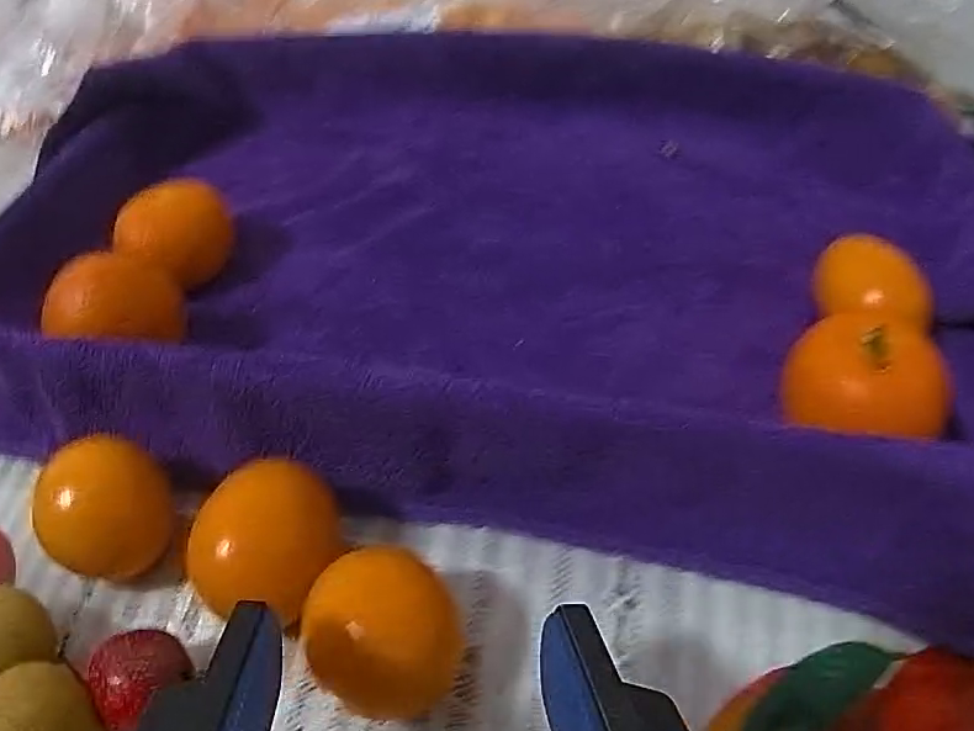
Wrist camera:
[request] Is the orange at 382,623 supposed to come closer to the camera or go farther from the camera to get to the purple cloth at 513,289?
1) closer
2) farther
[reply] 2) farther
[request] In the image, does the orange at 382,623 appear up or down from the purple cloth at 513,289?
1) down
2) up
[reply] 1) down
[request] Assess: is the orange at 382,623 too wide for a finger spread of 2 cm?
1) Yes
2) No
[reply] 1) Yes
